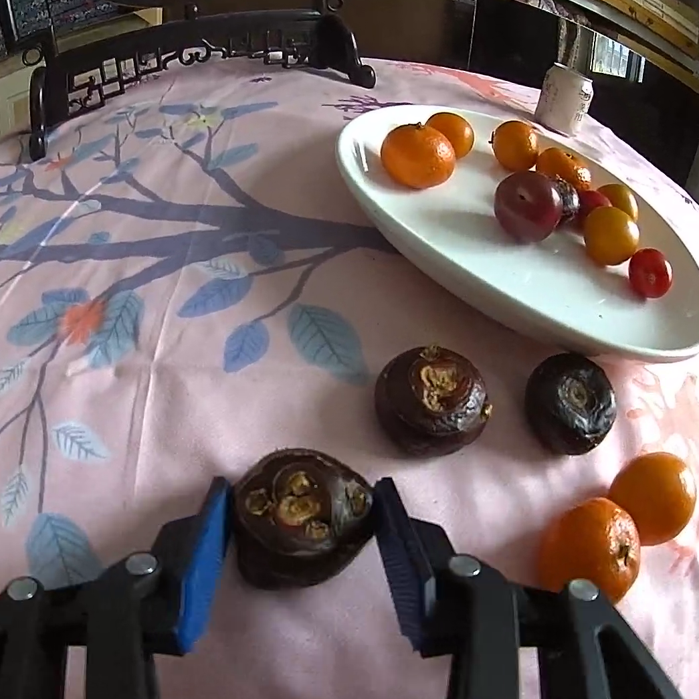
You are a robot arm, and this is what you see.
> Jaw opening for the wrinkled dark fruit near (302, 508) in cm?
Approximately 3.8 cm.
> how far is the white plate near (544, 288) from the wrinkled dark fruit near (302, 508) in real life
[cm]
That's roughly 16.4 cm.
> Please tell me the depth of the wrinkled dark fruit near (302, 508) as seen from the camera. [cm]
10.5 cm from the camera.
